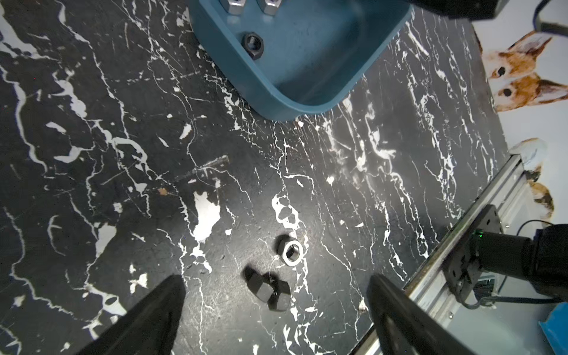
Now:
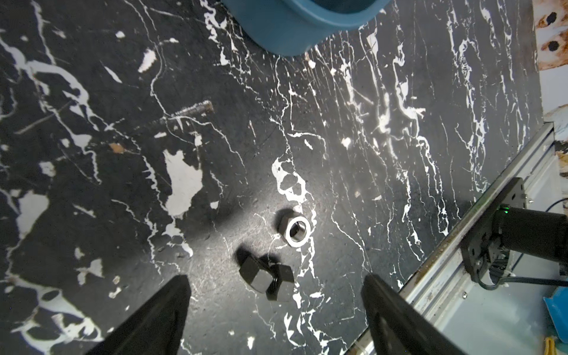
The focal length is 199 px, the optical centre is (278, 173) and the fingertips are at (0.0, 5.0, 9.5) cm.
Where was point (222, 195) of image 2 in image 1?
[234, 224]
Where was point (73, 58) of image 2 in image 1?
[140, 133]
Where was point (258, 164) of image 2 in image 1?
[261, 200]
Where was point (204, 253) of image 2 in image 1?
[220, 271]
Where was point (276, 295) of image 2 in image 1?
[276, 305]
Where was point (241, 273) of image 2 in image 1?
[248, 287]
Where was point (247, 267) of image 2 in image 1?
[253, 282]
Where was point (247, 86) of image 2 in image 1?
[253, 143]
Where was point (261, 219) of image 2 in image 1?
[264, 243]
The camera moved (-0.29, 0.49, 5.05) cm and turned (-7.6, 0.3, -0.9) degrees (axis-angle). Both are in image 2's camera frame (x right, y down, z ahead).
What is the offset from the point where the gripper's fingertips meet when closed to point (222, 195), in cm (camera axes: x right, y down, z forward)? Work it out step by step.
Match in image 1: (234, 224)
Lens distortion: small
With the camera's turn undone = (234, 224) rotated by (7.6, -0.3, 0.9) degrees = (233, 196)
Parallax in x = 233 − 222 = 11 px
Pixels from centre = 233 − 278 = -45 px
Depth = (focal length × move right − pixels from centre × move ahead) / parallax = (199 × (-0.29) − (-45) × 5.05) / 11 = (-57.71 − (-227.25)) / 11 = 169.54 / 11 = 15.4 cm
Right of the camera = (x − centre x) × depth / focal length = (222 − 278) × 15.4 / 199 = -4.3 cm
Down from the camera = (y − centre y) × depth / focal length = (195 − 173) × 15.4 / 199 = 1.7 cm
From the fingertips = (right, down, depth) − fingertips = (-4.3, 1.7, 15.4) − (0.0, 5.0, 9.5) = (-4.3, -3.3, 5.9) cm
Between the fingers? no
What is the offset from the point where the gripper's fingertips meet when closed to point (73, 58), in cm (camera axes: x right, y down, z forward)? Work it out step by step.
Match in image 1: (140, 133)
Lens distortion: small
With the camera's turn undone = (140, 133) rotated by (7.6, -0.3, 0.9) degrees = (134, 102)
Parallax in x = 134 − 73 = 61 px
Pixels from centre = 134 − 278 = -144 px
Depth = (focal length × move right − pixels from centre × move ahead) / parallax = (199 × (-0.29) − (-144) × 5.05) / 61 = (-57.71 − (-727.2)) / 61 = 669.49 / 61 = 11.0 cm
Right of the camera ≈ -11.3 cm
Down from the camera ≈ -6.0 cm
From the fingertips = (right, down, depth) − fingertips = (-11.3, -6.0, 11.0) − (0.0, 5.0, 9.5) = (-11.3, -11.0, 1.5) cm
Between the fingers? no
